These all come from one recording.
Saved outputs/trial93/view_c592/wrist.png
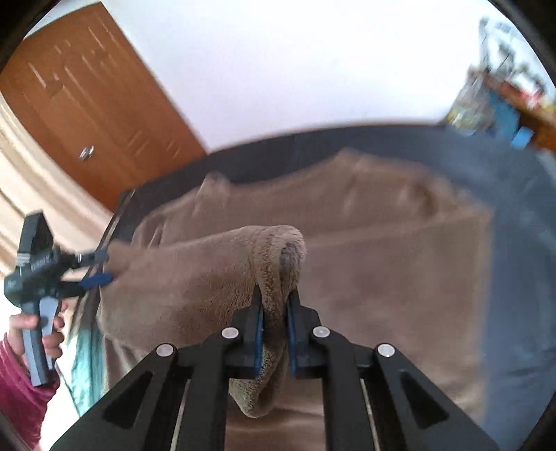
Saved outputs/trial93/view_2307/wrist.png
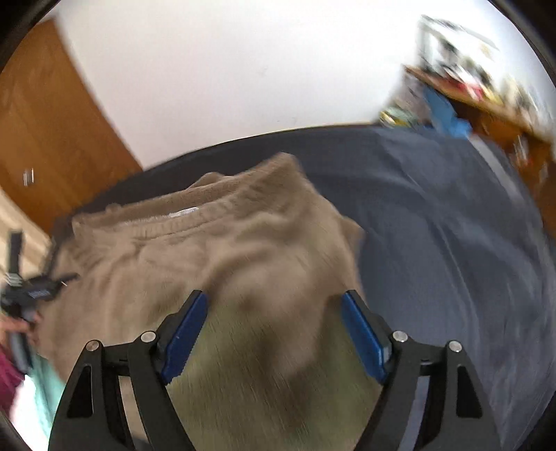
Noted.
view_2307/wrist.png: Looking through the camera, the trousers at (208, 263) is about 156 millimeters away.
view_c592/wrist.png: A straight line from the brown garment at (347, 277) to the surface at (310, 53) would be 1230 millimeters long.
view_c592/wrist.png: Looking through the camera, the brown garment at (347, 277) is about 161 millimeters away.
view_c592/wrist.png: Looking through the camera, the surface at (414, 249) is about 143 millimeters away.
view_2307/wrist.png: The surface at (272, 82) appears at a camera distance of 976 millimeters.
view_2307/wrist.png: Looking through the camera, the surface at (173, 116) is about 1067 millimeters away.
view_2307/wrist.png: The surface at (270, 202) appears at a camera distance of 185 millimeters.
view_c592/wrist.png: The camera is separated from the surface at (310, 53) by 833 millimeters.
